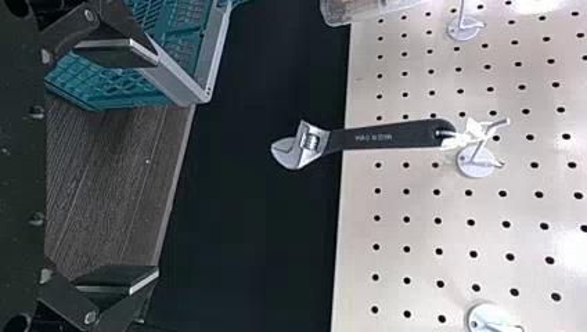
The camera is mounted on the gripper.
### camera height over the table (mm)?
about 354 mm

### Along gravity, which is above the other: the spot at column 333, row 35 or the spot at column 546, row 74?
the spot at column 546, row 74

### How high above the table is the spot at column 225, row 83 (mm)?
about 63 mm

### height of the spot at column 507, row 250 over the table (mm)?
about 426 mm

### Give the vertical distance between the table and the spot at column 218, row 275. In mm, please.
about 110 mm

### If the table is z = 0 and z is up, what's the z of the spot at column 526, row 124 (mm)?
about 456 mm

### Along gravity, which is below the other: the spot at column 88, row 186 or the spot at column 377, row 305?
the spot at column 88, row 186

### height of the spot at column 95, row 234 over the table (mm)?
about 0 mm

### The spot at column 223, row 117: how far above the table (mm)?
about 72 mm

